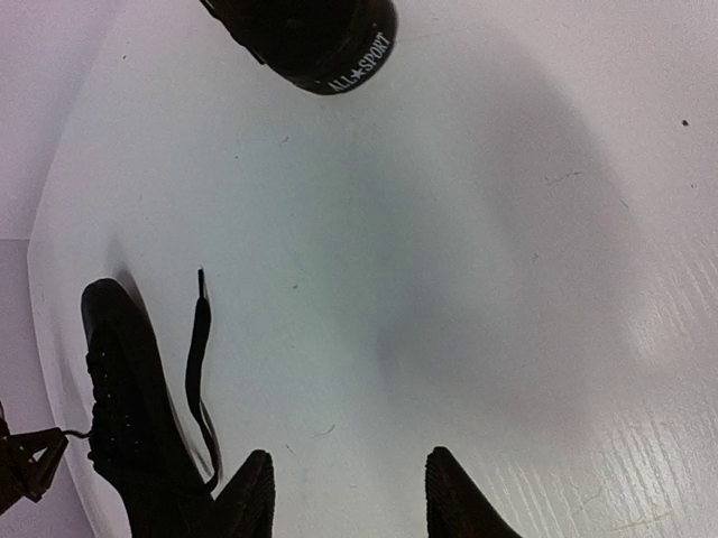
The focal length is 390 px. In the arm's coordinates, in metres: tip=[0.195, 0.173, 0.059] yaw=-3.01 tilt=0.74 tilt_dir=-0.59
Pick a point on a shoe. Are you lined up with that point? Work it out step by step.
Shoe: at (328, 45)
Spot straight below the gripper: (449, 394)
Error right in the picture ~ -0.034 m
Error up in the picture ~ 0.143 m
Picture right, in the arm's axes = (cos(yaw), sin(yaw)) = (cos(-3.01), sin(-3.01)) = (-0.991, -0.131)
Picture up, in the arm's axes = (-sin(yaw), cos(yaw)) = (0.131, -0.991)
Move = error right * picture right + error up * picture up = -0.034 * (-0.991, -0.131) + 0.143 * (0.131, -0.991) = (0.052, -0.137) m
Goal = tip + move = (0.195, 0.173) + (0.052, -0.137) = (0.247, 0.036) m
Length of the move = sqrt(0.052**2 + (-0.137)**2) = 0.147 m
Lined up (within 0.02 m)? 0.147 >= 0.02, so no
